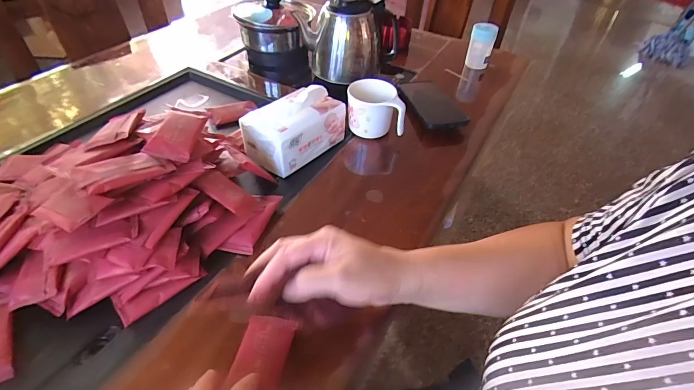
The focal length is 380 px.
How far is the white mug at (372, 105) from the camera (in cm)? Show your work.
Endpoints: (372, 78), (372, 139)
Actual span: about 9.9 cm
Span in pixels = 139 - 78 = 61 px
Distance = focal length * actual span / span in pixels = 380 * 9.9 / 61 = 61.7 cm
